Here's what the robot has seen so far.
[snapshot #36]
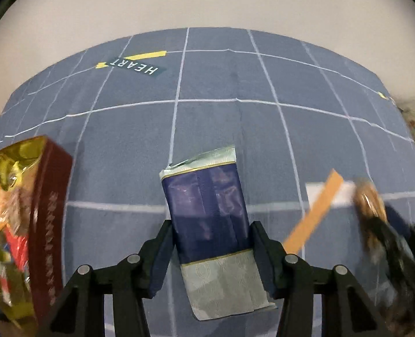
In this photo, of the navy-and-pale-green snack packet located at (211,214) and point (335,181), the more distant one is point (335,181).
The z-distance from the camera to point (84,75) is 8.6 inches.
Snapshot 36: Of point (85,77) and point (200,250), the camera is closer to point (200,250).
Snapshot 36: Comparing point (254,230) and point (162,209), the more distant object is point (162,209).
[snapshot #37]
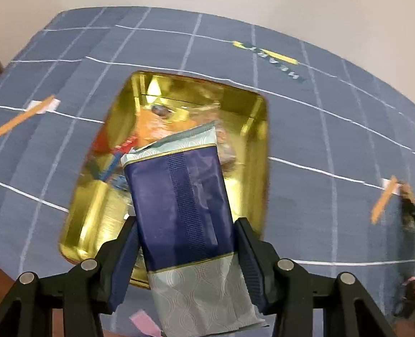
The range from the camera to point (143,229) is 3.9 inches.
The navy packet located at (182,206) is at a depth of 4.1 inches.
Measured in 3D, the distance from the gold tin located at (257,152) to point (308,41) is 15.8 inches.
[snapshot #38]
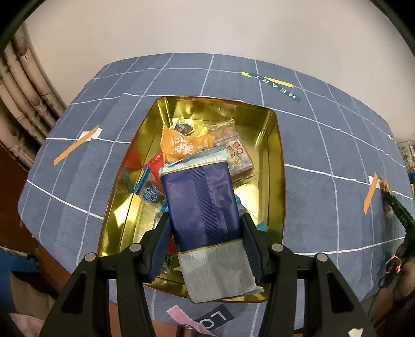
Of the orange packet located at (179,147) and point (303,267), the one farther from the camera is the orange packet located at (179,147).
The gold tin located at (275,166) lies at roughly 7.2 inches from the camera.
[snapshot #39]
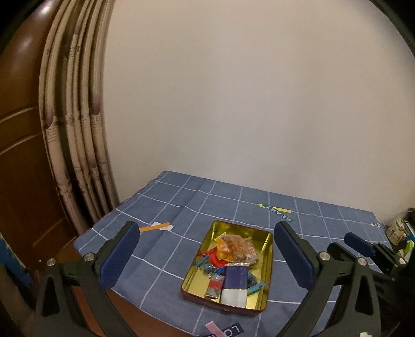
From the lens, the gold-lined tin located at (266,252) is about 15.2 inches away.
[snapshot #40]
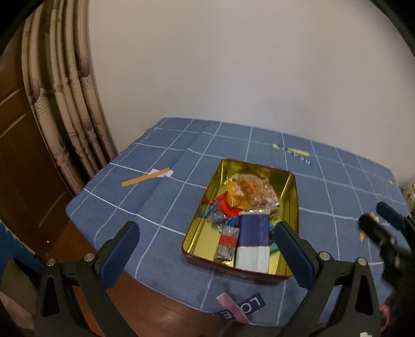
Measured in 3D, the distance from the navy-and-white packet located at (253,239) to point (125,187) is 12.6 inches.
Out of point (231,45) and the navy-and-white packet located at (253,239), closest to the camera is the navy-and-white packet located at (253,239).
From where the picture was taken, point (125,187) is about 14.6 inches away.
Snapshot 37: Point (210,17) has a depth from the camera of 16.7 inches.
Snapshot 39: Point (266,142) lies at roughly 23.5 inches from the camera.
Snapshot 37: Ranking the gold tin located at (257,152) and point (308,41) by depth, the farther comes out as point (308,41).
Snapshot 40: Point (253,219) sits 10.1 inches from the camera.
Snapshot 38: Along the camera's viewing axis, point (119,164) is 8.5 inches out.
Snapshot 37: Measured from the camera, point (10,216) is 7.4 inches away.
